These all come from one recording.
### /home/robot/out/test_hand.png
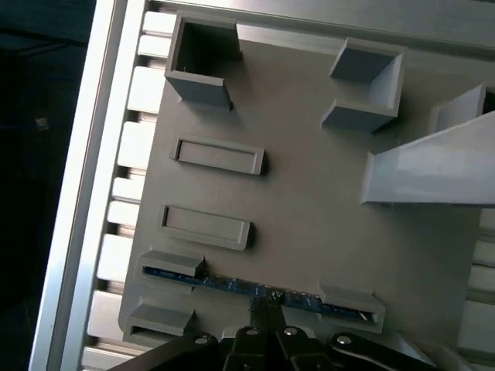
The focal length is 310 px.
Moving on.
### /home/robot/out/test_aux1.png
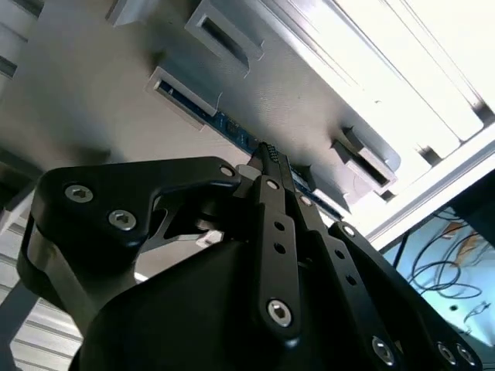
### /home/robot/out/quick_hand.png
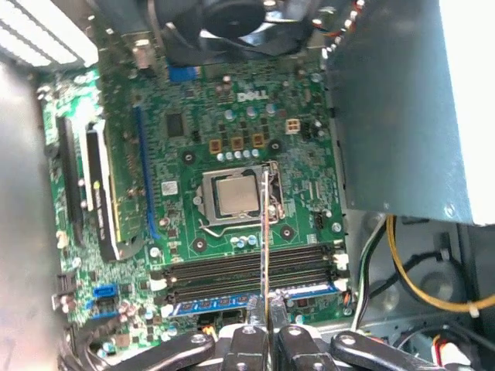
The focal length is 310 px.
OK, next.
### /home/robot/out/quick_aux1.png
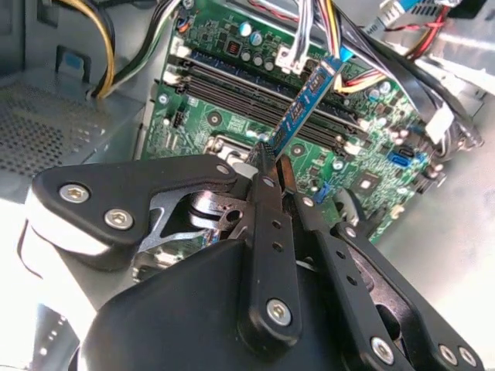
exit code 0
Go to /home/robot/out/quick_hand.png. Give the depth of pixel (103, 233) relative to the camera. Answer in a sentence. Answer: Pixel (103, 233) appears at a camera distance of 19.0 cm.
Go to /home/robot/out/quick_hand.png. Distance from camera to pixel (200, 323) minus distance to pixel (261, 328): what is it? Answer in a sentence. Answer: Along the viewing axis, pixel (200, 323) lies beyond pixel (261, 328) by 13.1 cm.
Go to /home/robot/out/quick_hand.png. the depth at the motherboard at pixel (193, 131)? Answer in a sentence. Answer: Along the camera's viewing axis, the motherboard at pixel (193, 131) is 26.0 cm out.
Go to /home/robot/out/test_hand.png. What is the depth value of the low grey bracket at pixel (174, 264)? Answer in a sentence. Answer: The camera depth at the low grey bracket at pixel (174, 264) is 17.7 cm.
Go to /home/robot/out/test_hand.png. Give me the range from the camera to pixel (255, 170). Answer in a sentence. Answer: The distance from the camera to pixel (255, 170) is 18.8 cm.
